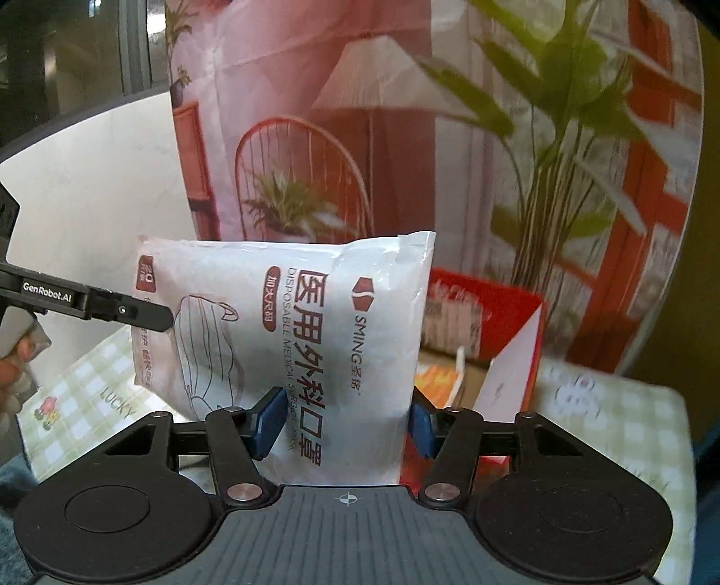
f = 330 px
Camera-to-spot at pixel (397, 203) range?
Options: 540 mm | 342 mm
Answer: 540 mm
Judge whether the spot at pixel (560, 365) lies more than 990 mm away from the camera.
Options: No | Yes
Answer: No
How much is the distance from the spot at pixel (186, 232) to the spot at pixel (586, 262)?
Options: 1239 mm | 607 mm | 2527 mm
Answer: 1239 mm
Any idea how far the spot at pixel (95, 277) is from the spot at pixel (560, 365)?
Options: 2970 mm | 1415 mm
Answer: 1415 mm
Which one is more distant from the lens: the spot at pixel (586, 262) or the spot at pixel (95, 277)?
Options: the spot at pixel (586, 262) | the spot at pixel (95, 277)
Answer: the spot at pixel (95, 277)
